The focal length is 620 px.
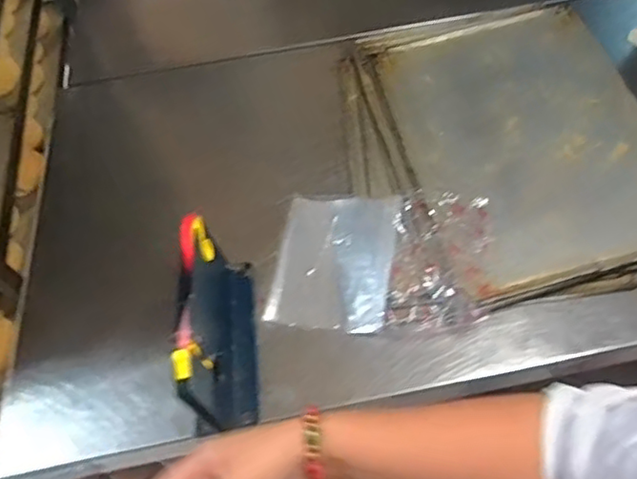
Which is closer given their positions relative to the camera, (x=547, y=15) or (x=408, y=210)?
(x=408, y=210)

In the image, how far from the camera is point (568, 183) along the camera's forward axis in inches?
30.18

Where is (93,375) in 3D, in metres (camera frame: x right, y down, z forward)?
(-0.257, 0.158, 0.777)

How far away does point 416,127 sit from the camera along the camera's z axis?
2.765 feet

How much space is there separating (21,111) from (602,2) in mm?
1019

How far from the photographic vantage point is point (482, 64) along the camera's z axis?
864mm

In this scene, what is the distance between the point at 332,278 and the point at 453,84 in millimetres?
331

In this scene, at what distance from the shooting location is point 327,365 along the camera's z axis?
0.732 m

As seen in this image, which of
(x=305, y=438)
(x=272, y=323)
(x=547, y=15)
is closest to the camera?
(x=305, y=438)

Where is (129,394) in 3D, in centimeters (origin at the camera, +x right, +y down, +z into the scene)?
(-21.1, 17.7, 75.7)

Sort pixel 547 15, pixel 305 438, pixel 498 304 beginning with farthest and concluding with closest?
pixel 547 15 → pixel 498 304 → pixel 305 438

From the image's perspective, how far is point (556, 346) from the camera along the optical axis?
28.02 inches

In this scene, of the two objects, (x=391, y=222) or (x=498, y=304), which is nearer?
(x=498, y=304)

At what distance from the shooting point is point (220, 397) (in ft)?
2.296

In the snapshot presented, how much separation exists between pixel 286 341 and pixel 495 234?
0.932 feet

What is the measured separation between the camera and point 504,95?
2.749 feet

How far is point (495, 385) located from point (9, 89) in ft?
3.162

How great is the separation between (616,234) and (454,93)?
0.971 ft

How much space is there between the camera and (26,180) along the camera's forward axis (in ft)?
3.712

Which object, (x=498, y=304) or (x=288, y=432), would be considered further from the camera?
(x=498, y=304)

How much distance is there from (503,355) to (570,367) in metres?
0.078

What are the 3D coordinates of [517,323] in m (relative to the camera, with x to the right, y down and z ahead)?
(0.243, 0.102, 0.723)

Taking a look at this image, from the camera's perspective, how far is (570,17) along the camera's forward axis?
902 millimetres
